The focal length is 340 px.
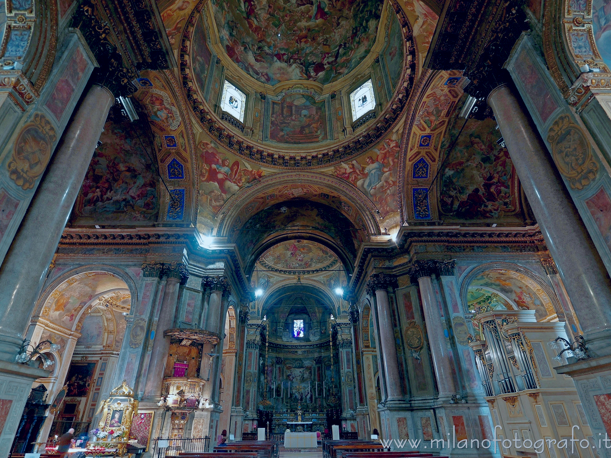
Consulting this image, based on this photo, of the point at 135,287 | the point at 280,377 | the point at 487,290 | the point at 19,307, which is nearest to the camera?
the point at 19,307

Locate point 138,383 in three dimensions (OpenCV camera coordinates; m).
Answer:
(-5.73, 5.30, 11.78)

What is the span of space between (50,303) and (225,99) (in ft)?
38.9

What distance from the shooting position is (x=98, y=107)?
22.6ft

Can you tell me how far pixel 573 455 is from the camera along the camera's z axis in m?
8.38

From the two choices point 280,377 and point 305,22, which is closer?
point 305,22

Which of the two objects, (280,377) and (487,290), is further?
(280,377)

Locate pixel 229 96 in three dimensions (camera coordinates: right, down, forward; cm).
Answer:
(-385, -667, 1732)

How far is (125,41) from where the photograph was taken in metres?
7.39

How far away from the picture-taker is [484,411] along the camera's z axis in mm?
11298

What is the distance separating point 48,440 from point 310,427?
21.3 metres

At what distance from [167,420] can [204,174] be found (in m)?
10.1

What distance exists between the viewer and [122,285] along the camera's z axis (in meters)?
16.1

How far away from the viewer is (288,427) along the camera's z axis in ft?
97.9

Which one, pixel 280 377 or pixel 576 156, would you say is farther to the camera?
pixel 280 377

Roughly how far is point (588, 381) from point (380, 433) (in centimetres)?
1530

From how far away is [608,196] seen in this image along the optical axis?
15.9ft

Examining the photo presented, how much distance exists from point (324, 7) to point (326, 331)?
97.1 ft

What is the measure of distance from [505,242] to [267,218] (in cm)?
1244

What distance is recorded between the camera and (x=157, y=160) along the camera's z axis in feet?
47.6

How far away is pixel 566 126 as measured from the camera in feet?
18.1

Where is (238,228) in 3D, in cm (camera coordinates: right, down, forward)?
(-354, -1, 1823)

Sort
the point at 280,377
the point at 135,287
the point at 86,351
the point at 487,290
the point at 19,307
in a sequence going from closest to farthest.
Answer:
the point at 19,307
the point at 135,287
the point at 487,290
the point at 86,351
the point at 280,377
